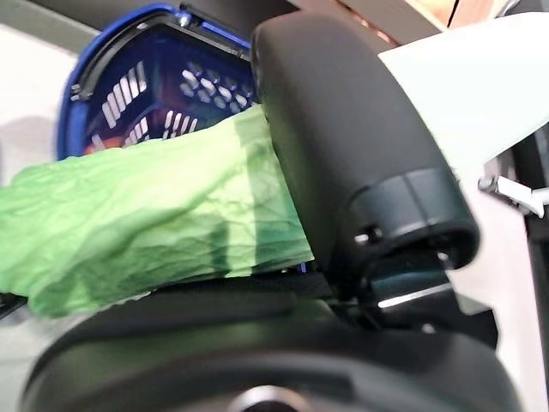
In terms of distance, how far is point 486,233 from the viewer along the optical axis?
1186mm

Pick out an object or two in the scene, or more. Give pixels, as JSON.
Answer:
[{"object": "green leaves", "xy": [164, 227]}]

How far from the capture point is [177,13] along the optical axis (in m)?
0.347

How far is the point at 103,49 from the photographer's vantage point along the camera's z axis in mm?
326

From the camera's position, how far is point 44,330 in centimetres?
49.3
